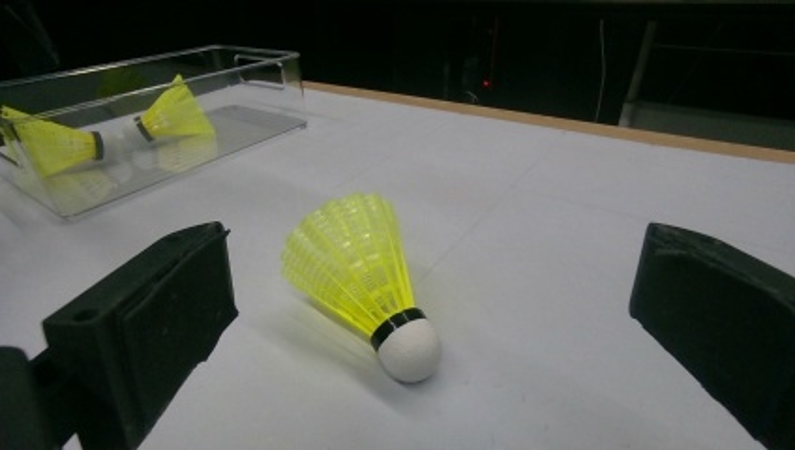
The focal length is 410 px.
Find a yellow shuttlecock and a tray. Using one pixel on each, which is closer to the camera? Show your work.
Yellow shuttlecock: pixel (344, 261), depth ~ 17.9 cm
Tray: pixel (111, 126), depth ~ 29.5 cm
Compare the depths: 17.9 < 29.5
Closer to the camera: yellow shuttlecock
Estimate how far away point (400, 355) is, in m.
0.162
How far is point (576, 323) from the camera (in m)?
0.200
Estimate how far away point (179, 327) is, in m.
0.069
